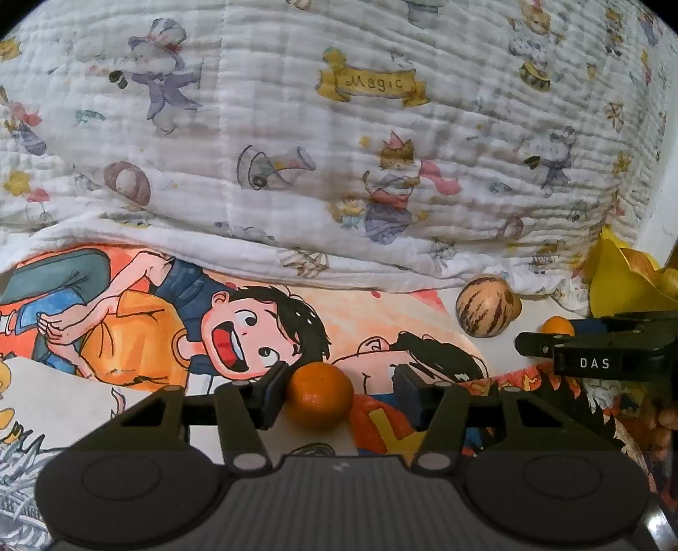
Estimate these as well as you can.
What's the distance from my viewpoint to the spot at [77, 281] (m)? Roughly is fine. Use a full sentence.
Looking through the camera, the spot at [77, 281] is about 0.15 m away.
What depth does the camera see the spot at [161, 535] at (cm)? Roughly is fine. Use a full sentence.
The camera is separated from the spot at [161, 535] by 3 cm.
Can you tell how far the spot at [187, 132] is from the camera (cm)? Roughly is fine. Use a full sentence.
Seen from the camera, the spot at [187, 132] lies at a depth of 15 cm.
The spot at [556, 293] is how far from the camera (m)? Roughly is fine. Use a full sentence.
Relative to the camera, the spot at [556, 293] sits at a depth of 0.31 m.
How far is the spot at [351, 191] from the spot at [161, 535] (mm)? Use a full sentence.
Measured point to point, the spot at [351, 191] and the spot at [161, 535] are 195 mm apart.
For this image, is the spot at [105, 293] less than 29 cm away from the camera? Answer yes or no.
yes
